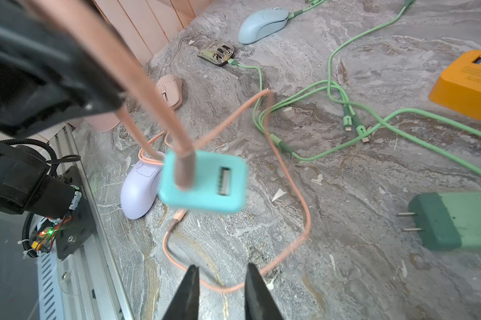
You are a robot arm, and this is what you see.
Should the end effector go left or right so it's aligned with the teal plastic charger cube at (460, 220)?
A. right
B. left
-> A. right
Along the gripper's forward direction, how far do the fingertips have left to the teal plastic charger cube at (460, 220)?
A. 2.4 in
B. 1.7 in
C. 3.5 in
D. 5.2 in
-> A. 2.4 in
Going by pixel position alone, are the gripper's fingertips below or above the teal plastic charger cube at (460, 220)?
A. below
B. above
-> A. below
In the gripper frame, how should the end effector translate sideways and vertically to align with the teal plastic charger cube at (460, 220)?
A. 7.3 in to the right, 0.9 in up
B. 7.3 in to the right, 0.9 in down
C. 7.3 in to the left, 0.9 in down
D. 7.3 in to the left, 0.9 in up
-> B. 7.3 in to the right, 0.9 in down
